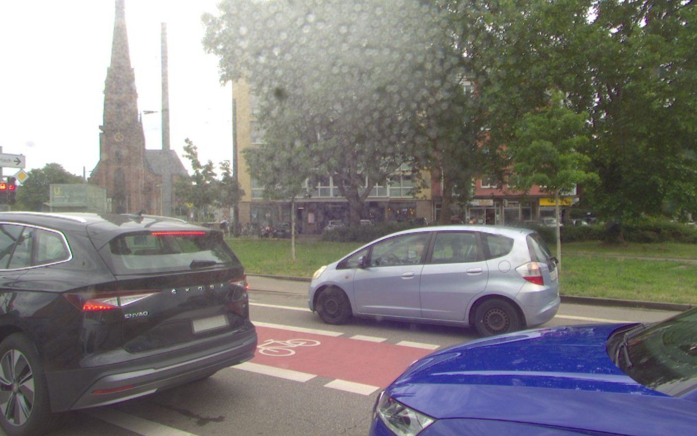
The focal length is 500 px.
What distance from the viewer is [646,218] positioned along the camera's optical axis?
1079 inches

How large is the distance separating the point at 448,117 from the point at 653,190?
11061 millimetres

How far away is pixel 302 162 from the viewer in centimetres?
1819

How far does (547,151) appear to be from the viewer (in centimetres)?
1296

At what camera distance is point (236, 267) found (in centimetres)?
432

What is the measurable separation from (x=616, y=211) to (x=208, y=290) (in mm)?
25784

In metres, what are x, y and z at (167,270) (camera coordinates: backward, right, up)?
(-3.80, -1.39, -0.38)

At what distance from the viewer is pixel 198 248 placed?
4.24 metres

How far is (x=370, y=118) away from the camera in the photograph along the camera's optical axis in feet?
100

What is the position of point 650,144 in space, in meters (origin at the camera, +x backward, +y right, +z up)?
(-29.57, 17.57, 4.10)

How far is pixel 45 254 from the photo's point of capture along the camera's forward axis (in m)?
3.79

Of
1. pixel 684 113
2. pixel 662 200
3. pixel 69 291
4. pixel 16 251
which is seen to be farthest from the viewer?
pixel 662 200

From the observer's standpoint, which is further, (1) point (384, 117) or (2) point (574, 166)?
(1) point (384, 117)

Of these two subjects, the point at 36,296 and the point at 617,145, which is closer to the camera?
the point at 36,296

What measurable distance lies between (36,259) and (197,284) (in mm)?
1194

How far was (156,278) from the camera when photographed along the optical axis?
3.65 meters

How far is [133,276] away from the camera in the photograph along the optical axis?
3.46 metres

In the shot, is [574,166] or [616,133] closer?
[574,166]

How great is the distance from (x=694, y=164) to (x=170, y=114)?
82.2 ft

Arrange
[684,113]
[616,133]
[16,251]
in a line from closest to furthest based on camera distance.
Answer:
[16,251]
[684,113]
[616,133]

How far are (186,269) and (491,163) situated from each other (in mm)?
23533

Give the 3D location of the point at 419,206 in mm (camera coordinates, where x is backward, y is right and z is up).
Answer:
(-51424, 7265, 1104)

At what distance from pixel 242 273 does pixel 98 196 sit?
3983 cm
